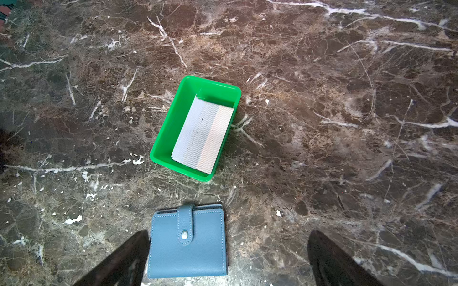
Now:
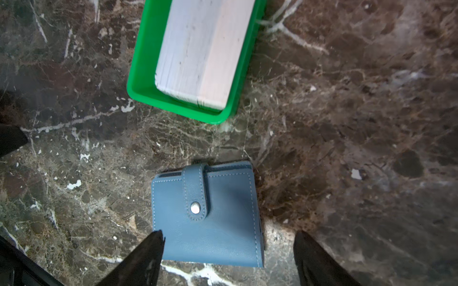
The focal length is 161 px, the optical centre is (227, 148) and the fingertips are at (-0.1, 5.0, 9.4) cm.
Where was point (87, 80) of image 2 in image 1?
[106, 138]
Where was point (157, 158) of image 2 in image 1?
[156, 199]
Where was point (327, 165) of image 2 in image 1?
[264, 207]
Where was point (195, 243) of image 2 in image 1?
[181, 262]
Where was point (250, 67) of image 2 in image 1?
[224, 148]
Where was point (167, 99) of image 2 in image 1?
[176, 164]
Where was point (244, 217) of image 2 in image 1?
[217, 240]
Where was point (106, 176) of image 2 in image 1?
[109, 213]
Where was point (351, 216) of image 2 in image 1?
[277, 239]
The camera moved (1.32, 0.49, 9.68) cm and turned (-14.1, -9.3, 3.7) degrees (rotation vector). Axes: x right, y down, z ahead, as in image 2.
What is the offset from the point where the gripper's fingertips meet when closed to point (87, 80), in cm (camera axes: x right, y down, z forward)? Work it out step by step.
Match in image 1: (106, 138)
Lens distortion: small
With the camera's turn undone = (106, 138) rotated by (14.1, 9.3, -3.7) degrees = (138, 107)
Disparity in x = 138 - 87 = 51 px
Pixels from centre = 138 - 227 = -89 px
Depth = (focal length * move right - pixels from centre * move ahead) / disparity = (161 * 1.32 - (-89) * 9.68) / 51 = (212.52 - (-861.52)) / 51 = 1074.04 / 51 = 21.1 cm
Right of the camera ~ -18.4 cm
Down from the camera ~ -8.5 cm
Offset = (right, down, depth) - fingertips = (-18.4, -8.5, 21.1) - (-0.1, 5.0, 9.4) = (-18.3, -13.5, 11.7) cm
Would the fingertips close on that exact spot? no
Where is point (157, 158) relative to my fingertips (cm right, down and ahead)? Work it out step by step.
Match in image 1: (156, 199)
Lens distortion: small
With the camera's turn undone = (156, 199) rotated by (14.1, 9.3, -3.7) degrees = (190, 159)
Disparity in x = 190 - 157 = 33 px
Pixels from centre = 190 - 227 = -37 px
Depth = (focal length * move right - pixels from centre * move ahead) / disparity = (161 * 1.32 - (-37) * 9.68) / 33 = (212.52 - (-358.16)) / 33 = 570.68 / 33 = 17.3 cm
Right of the camera = (x - centre x) * depth / focal length = (157 - 227) * 17.3 / 161 = -7.5 cm
Down from the camera = (y - centre y) * depth / focal length = (158 - 148) * 17.3 / 161 = 1.1 cm
Offset = (right, down, depth) - fingertips = (-7.5, 1.1, 17.3) - (-0.1, 5.0, 9.4) = (-7.4, -3.9, 7.9) cm
Would the fingertips close on that exact spot? no
